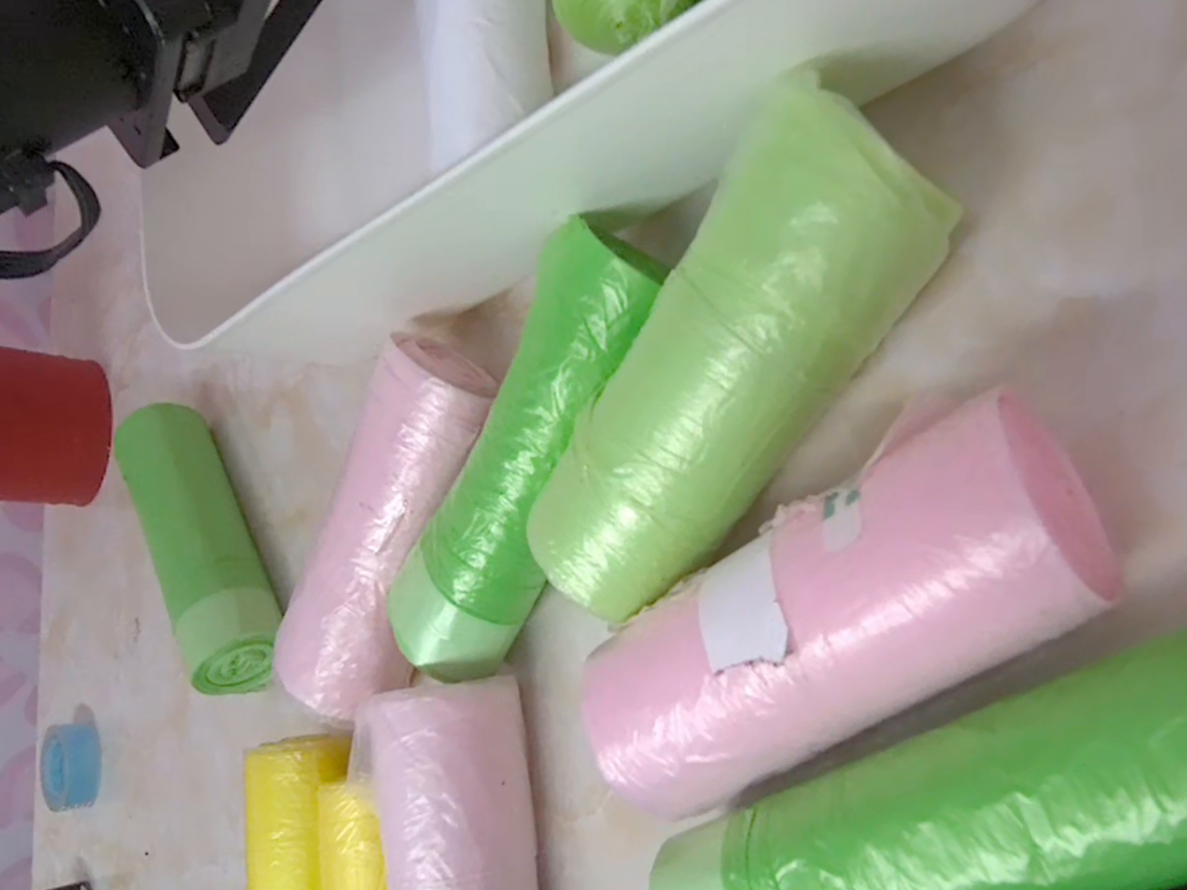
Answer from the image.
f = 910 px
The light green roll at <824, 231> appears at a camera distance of 0.203 m.
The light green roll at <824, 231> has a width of 0.049 m.
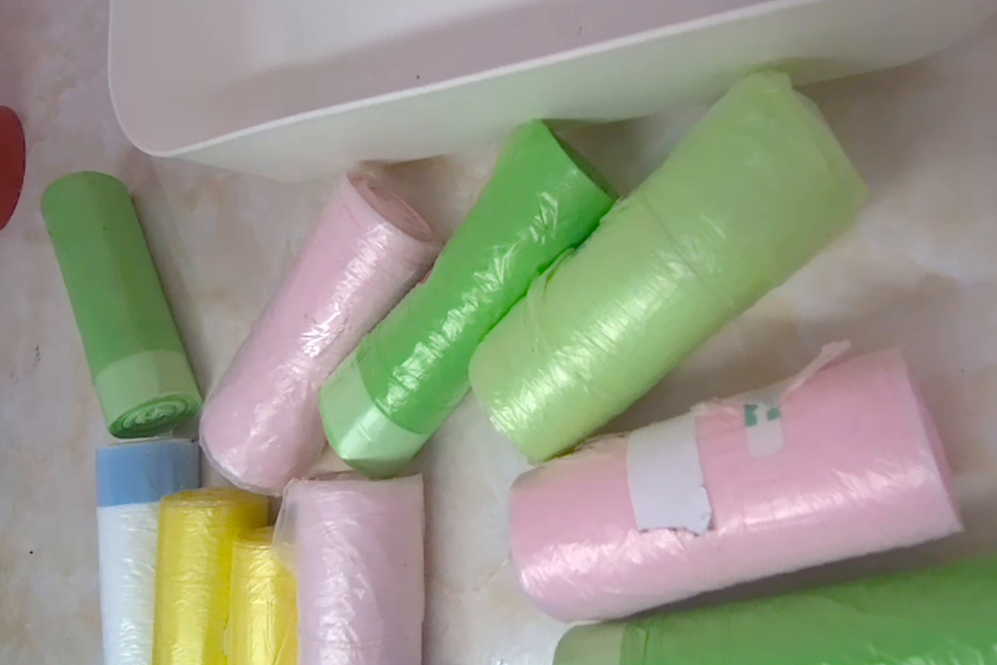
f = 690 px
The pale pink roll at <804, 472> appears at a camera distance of 0.188 m.
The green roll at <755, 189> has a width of 0.047 m.
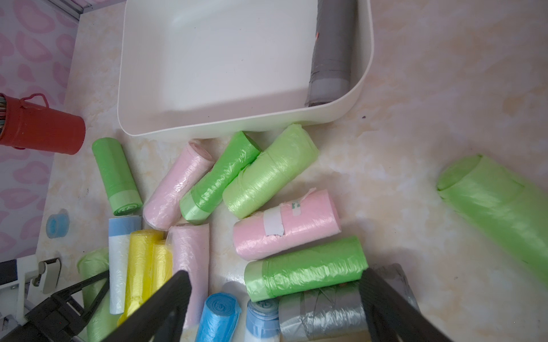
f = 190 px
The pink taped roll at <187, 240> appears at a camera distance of 0.273 m.
